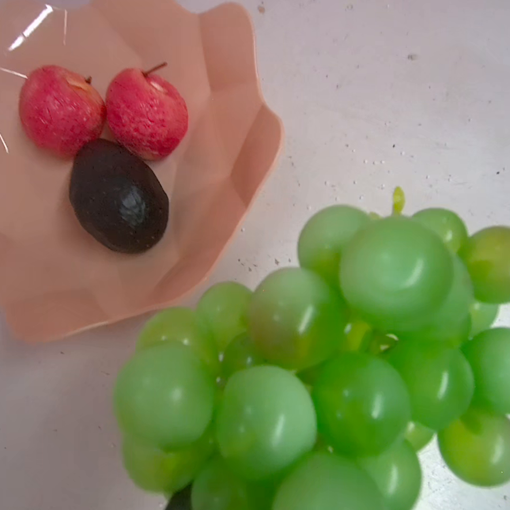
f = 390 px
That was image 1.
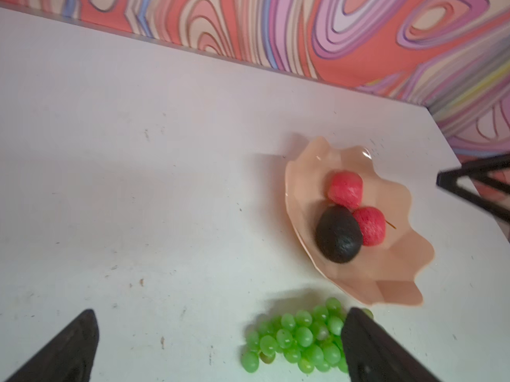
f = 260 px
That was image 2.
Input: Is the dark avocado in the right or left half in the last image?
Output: right
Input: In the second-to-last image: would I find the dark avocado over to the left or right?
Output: left
